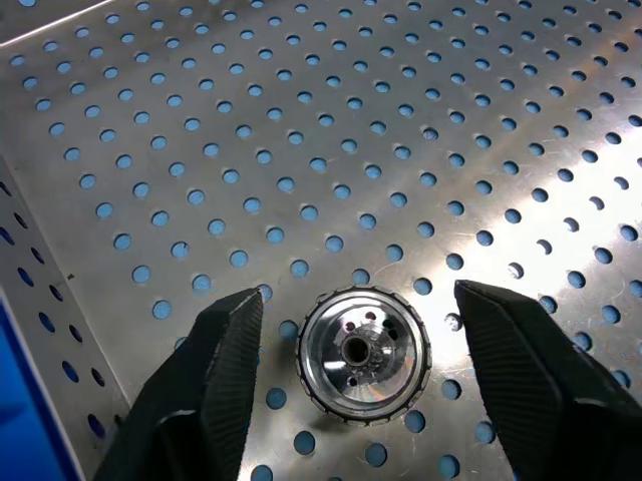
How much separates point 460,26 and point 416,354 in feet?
0.56

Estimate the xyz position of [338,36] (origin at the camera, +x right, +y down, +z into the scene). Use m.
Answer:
(0.008, -0.101, 0.192)

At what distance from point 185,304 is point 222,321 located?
2.66 inches

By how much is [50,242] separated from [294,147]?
0.336 ft

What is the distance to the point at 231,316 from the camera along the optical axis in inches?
3.28

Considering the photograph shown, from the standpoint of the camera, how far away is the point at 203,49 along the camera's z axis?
188 mm

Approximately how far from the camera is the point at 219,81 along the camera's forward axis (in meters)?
0.18

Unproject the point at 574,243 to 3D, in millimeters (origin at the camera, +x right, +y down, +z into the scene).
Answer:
(100, 0, 156)

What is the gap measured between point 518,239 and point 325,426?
0.334ft

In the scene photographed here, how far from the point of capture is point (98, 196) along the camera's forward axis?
0.16 m

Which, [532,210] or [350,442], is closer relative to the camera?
[350,442]

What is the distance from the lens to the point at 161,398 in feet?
0.21

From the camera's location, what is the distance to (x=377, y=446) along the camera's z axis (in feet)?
0.41

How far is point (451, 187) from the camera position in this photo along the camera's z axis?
164mm

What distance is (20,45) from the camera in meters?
0.19

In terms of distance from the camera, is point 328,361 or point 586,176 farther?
point 586,176

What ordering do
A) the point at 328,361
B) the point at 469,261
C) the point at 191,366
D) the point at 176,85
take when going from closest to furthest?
the point at 191,366
the point at 328,361
the point at 469,261
the point at 176,85

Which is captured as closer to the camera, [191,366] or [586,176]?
[191,366]

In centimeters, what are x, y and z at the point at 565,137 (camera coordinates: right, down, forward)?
(10.9, -4.7, 17.6)

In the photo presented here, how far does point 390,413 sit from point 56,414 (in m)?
0.09

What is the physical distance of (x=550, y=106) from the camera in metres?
0.18

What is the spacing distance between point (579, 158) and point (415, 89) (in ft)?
0.26

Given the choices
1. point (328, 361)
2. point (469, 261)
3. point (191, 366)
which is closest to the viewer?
point (191, 366)
